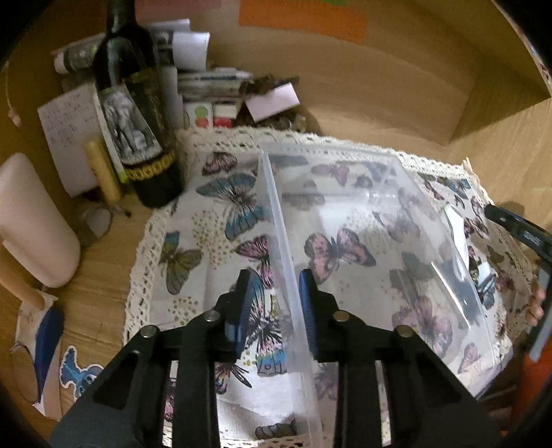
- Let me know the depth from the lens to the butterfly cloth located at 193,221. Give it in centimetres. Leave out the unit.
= 21.7
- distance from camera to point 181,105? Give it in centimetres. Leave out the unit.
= 20.1
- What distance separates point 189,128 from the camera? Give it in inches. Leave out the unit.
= 9.1
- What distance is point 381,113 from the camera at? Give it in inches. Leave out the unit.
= 13.6
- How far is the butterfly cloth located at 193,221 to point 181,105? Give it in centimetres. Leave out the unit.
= 13.6
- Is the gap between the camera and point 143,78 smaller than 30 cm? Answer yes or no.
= Yes.
